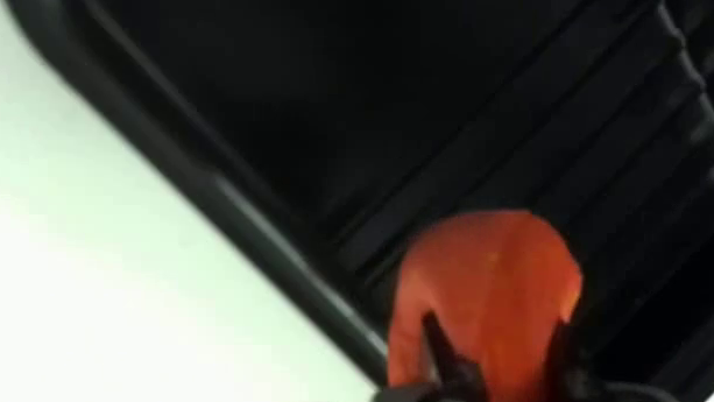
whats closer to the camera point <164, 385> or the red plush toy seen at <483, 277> the red plush toy seen at <483, 277>
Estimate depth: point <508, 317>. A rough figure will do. about 6in
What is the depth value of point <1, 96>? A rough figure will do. about 7in
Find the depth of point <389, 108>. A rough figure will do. about 9in
